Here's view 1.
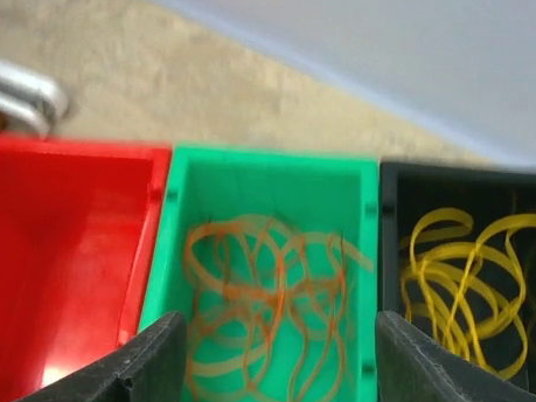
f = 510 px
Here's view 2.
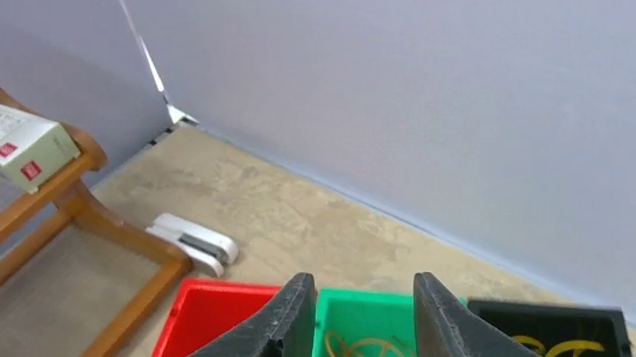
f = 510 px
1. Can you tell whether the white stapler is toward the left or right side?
left
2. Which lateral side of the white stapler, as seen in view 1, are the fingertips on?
right
